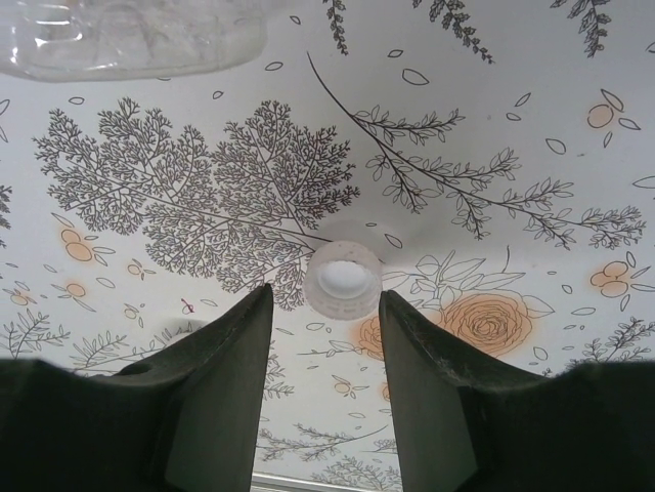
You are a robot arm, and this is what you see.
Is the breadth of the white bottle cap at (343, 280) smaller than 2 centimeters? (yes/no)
no
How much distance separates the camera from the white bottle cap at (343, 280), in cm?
15.8 centimeters or so.
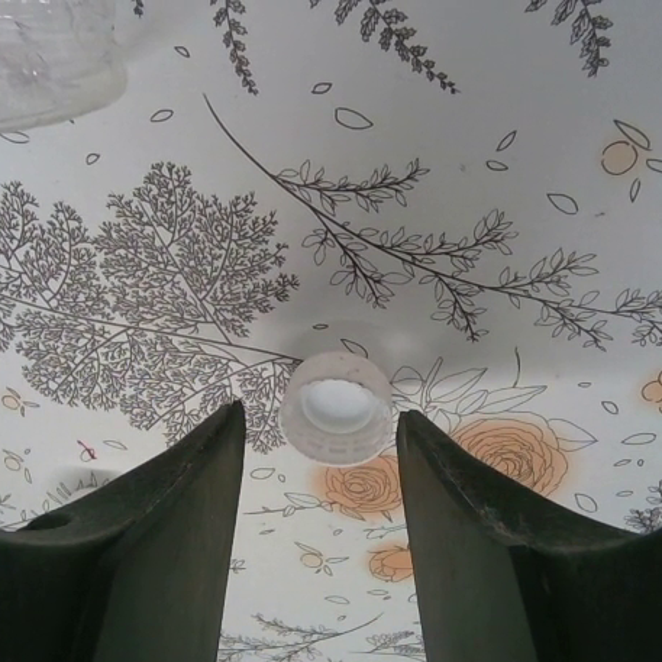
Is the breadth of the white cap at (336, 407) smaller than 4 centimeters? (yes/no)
yes
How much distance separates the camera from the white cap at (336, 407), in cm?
15.0 centimeters or so.
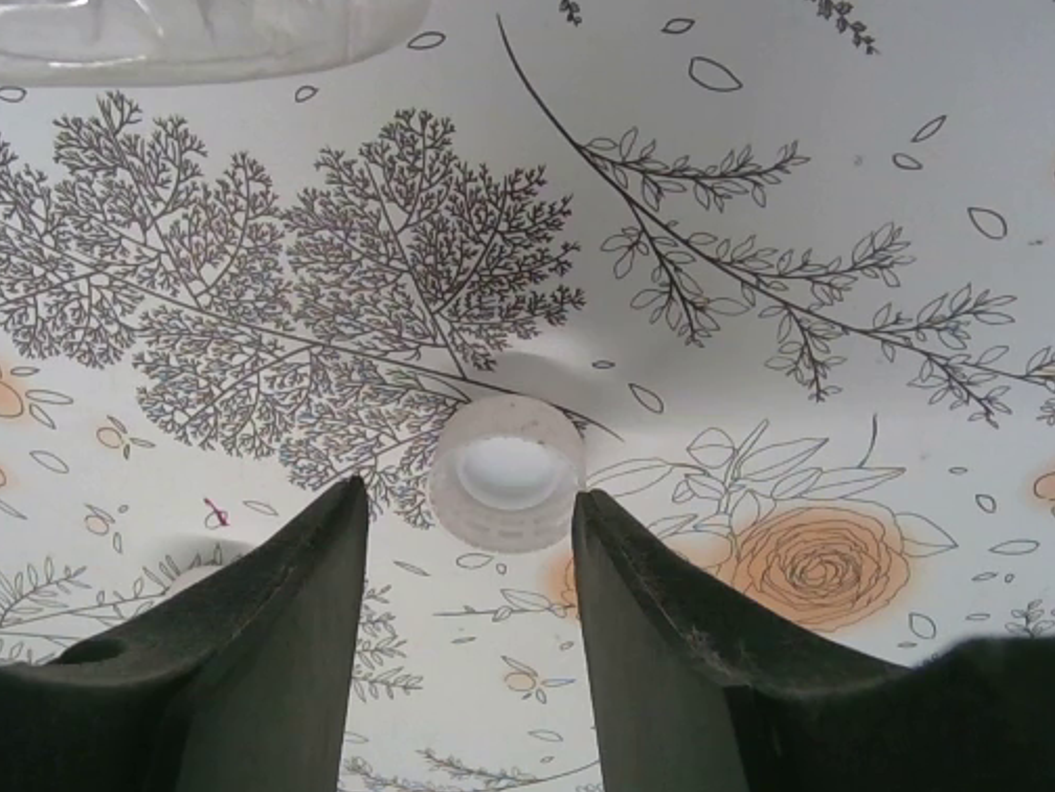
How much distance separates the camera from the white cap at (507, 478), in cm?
16.2 centimeters or so.
